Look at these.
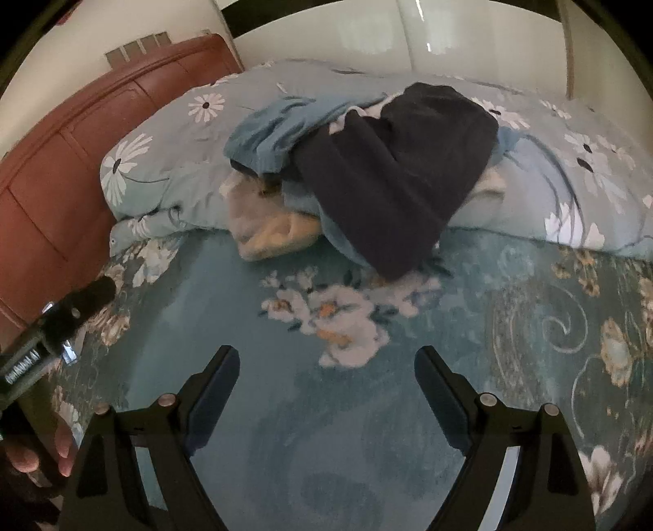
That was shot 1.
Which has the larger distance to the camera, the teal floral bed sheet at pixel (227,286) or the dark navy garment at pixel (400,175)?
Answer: The teal floral bed sheet.
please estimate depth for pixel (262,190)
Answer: About 0.375 meters.
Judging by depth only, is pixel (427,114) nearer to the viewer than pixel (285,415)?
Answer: No.
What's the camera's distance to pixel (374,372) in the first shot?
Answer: About 0.237 meters.
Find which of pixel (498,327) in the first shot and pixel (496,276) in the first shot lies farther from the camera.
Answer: Pixel (496,276) in the first shot.
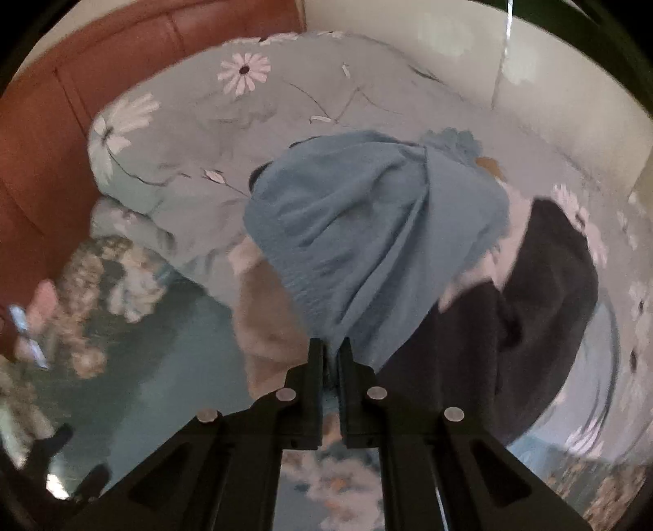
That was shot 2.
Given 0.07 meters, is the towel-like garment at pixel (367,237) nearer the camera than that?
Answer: No.
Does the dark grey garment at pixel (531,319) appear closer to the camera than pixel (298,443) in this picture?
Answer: No.
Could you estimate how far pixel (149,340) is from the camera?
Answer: About 0.325 meters.
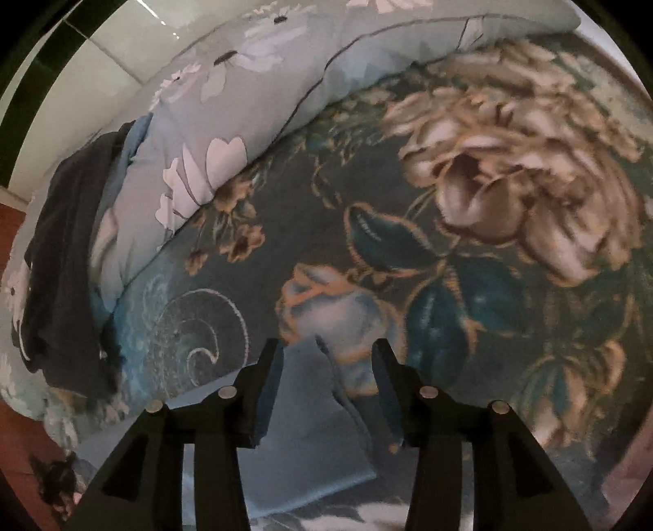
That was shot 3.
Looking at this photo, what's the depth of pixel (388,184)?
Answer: About 0.152 meters.
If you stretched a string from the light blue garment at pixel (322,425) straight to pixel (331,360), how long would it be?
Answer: About 0.040 meters.
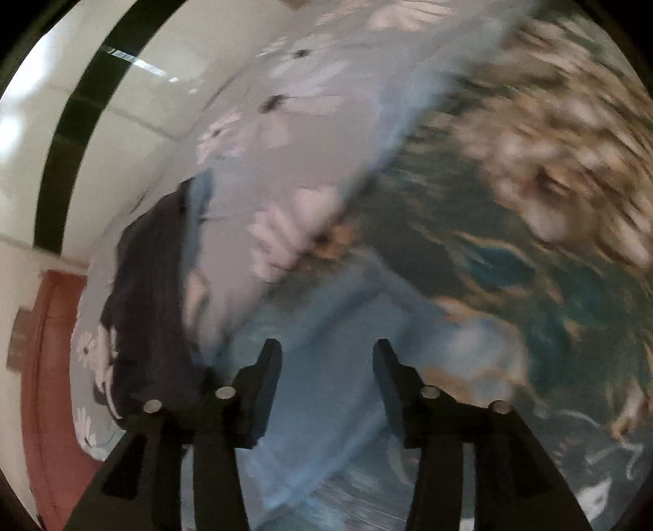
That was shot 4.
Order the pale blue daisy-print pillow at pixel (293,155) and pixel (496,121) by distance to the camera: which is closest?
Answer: Pixel (496,121).
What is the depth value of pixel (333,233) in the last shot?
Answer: About 0.229 meters.
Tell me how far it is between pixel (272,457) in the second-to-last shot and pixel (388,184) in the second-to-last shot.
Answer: About 0.190 meters.
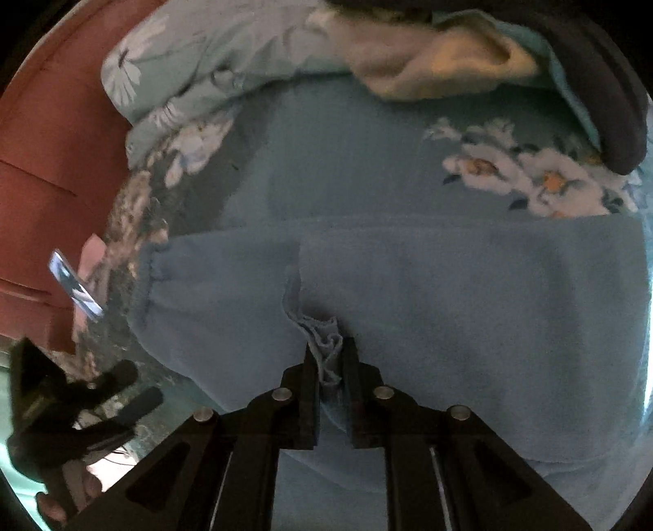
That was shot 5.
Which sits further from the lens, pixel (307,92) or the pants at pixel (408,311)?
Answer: Pixel (307,92).
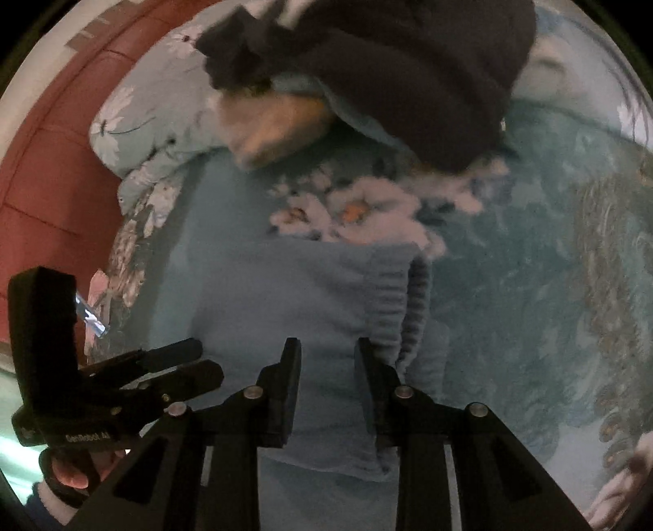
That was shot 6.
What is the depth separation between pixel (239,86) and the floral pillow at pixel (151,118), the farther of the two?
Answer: About 0.105 meters.
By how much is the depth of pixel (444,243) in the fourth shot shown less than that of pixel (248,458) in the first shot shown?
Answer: 0.048 meters.
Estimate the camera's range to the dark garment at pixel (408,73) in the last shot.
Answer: About 0.118 meters.
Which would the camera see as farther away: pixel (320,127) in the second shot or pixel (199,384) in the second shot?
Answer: Pixel (320,127) in the second shot.
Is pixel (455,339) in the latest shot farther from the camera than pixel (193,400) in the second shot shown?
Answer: No.
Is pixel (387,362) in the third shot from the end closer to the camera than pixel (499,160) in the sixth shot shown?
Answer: Yes.
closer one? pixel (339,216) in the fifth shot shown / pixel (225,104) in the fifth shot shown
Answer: Pixel (339,216) in the fifth shot shown.
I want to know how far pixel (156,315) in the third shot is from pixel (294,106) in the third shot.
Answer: About 0.232 meters.
